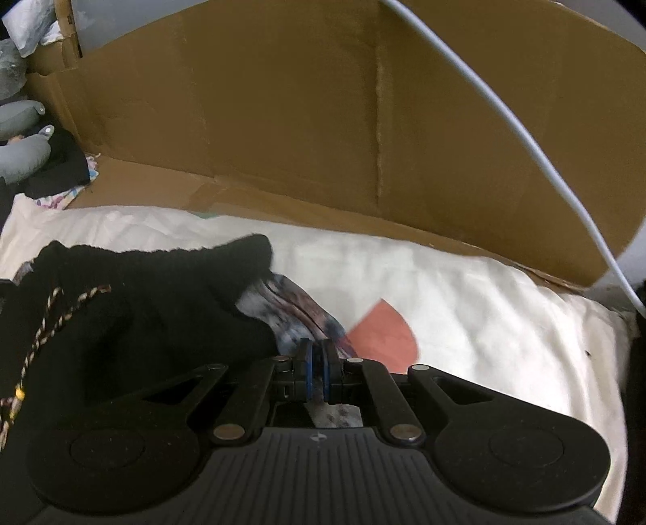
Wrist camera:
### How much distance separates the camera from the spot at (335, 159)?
The depth is 0.248 m.

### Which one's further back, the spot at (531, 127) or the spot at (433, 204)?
I think the spot at (433, 204).

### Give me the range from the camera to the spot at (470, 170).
Depth: 0.193 m.

